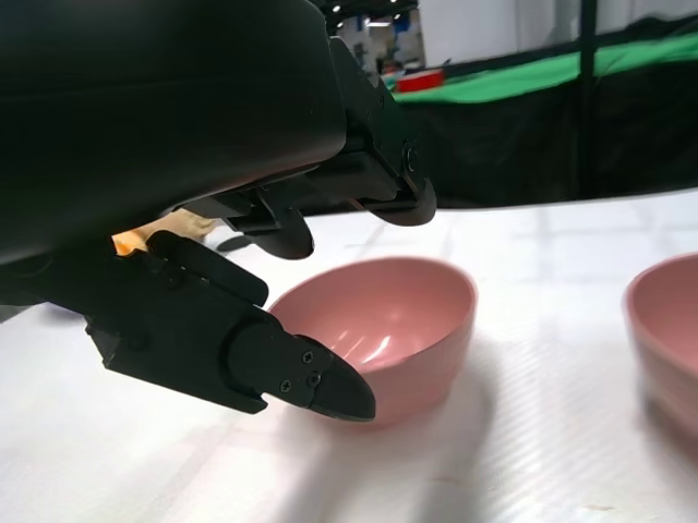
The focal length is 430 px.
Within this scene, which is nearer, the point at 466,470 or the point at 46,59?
the point at 46,59

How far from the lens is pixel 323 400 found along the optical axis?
115mm

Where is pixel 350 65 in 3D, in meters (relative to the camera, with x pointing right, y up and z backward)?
(-0.001, 0.046, -0.101)

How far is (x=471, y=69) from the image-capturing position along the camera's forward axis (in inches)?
46.59

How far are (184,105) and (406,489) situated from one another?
0.598 feet

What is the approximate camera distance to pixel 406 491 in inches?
7.41

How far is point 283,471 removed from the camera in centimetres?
21.2

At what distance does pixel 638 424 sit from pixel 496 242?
230 millimetres

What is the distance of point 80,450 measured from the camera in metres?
0.256

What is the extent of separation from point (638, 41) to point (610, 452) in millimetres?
979

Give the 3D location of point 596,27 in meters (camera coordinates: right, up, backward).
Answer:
(0.398, 0.387, -0.707)

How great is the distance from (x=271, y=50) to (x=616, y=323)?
0.272 m

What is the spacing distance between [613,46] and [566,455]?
97.4 centimetres

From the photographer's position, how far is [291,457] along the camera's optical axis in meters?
0.218

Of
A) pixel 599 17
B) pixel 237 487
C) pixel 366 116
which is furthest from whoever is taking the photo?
pixel 599 17

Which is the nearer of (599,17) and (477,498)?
(477,498)

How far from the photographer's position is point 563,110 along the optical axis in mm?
746

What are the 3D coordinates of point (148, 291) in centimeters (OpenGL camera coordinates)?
(-4.0, -0.6, -8.5)

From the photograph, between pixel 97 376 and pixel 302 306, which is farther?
pixel 97 376

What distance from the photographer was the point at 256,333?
0.330 feet

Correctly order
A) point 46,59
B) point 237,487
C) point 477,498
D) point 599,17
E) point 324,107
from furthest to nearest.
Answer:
point 599,17 > point 237,487 > point 477,498 > point 324,107 > point 46,59

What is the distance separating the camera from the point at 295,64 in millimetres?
77

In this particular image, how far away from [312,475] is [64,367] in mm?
260
